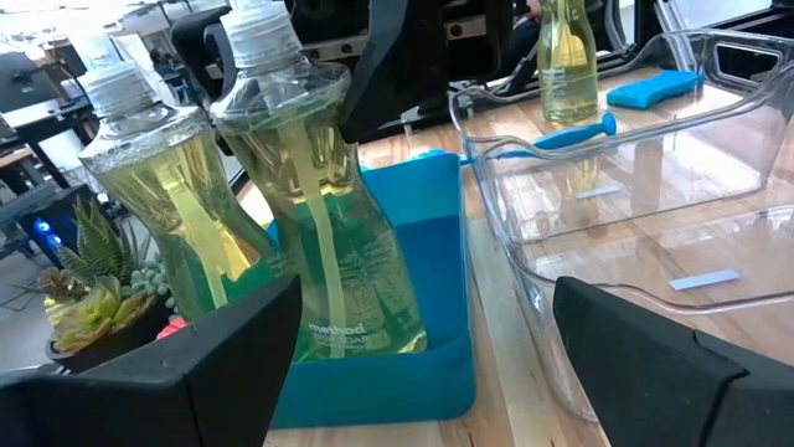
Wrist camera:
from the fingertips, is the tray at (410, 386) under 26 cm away Yep.
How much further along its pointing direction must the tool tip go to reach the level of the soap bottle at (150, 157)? 9.4 cm.
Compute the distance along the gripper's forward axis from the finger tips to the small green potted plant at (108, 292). 19.9 cm.
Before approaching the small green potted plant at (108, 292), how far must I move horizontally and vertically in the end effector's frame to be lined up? Left: 25.7 cm, then down: 11.1 cm.
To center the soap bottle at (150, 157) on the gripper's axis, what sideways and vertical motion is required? Left: 13.0 cm, then up: 2.2 cm.
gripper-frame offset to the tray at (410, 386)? Left: 0.5 cm, then down: 10.9 cm, then forward: 8.8 cm.
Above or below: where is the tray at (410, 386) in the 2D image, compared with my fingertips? Below.
